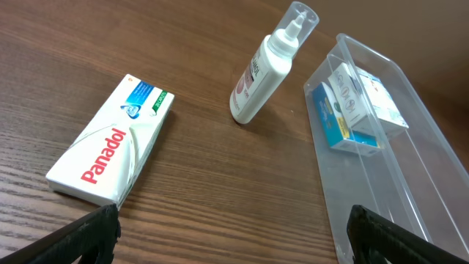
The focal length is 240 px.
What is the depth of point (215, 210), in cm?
22.4
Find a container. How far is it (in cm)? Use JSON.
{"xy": [379, 184], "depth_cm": 22.3}
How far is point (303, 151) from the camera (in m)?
0.32
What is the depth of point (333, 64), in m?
0.35
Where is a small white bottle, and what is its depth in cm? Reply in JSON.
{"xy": [267, 70], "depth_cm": 23.3}
